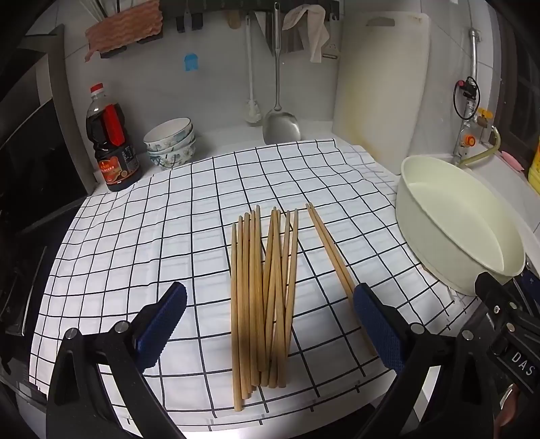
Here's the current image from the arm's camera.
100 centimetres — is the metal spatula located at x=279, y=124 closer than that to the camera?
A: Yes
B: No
A
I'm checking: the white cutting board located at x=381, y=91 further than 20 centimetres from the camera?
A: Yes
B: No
A
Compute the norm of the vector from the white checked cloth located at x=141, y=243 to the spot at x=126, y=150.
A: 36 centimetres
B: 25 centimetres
B
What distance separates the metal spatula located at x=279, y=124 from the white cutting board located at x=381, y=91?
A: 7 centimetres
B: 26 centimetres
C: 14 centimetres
B
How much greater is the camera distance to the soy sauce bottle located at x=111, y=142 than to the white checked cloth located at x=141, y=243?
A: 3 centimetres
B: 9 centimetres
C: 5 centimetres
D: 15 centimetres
C
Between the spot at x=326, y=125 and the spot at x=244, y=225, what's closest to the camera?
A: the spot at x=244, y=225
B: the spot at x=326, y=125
A
